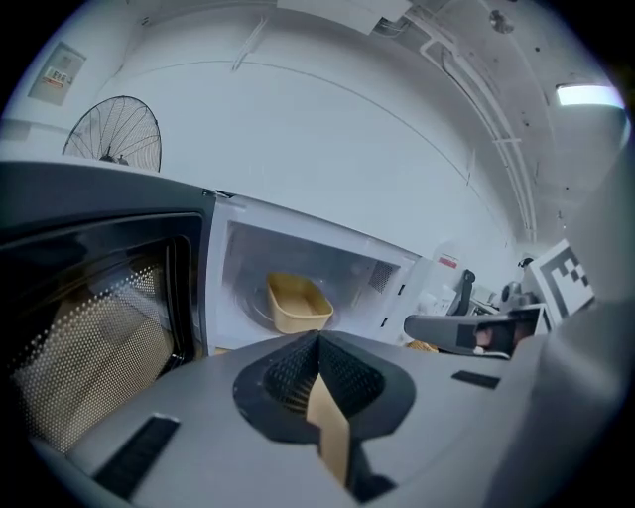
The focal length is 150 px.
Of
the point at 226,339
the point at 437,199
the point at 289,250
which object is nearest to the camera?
the point at 226,339

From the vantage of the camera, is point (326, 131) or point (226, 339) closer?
point (326, 131)

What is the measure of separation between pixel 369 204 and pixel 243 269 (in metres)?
0.378

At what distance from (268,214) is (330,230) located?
82mm

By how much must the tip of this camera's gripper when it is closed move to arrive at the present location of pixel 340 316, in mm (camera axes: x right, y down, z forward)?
(51, 107, 266)

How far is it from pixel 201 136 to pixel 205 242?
12.5cm

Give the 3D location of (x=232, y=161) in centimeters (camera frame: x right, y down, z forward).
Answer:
(-9.6, -10.6, 13.8)

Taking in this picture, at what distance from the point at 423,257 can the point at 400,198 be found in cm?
12.8

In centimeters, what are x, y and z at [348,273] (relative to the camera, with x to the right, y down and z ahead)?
(8.5, 5.0, 40.9)

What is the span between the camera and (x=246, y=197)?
0.157m

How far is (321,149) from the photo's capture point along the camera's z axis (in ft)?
0.539

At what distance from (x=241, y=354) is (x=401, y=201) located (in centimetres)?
27.4

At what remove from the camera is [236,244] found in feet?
1.234

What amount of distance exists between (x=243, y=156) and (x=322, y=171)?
95 millimetres

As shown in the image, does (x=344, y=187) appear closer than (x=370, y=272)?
Yes

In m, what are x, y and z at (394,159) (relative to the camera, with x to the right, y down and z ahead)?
(0.121, -0.152, 0.199)

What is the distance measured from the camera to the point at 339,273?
0.450 metres

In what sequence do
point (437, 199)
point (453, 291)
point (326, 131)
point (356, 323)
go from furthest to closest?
point (453, 291) → point (356, 323) → point (437, 199) → point (326, 131)

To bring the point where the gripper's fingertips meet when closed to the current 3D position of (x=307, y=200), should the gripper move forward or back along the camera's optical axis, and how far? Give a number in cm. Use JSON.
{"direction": "forward", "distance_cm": 6.5}

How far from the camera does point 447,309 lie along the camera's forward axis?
1286mm

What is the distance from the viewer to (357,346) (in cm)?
7.8

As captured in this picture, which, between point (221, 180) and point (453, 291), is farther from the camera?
point (453, 291)

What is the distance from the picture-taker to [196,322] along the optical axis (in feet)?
0.466

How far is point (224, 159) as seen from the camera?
0.135 m

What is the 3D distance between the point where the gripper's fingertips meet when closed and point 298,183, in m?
0.154

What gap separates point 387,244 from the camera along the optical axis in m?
0.232

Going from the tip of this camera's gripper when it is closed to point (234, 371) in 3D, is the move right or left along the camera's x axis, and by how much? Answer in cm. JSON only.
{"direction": "left", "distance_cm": 4.4}
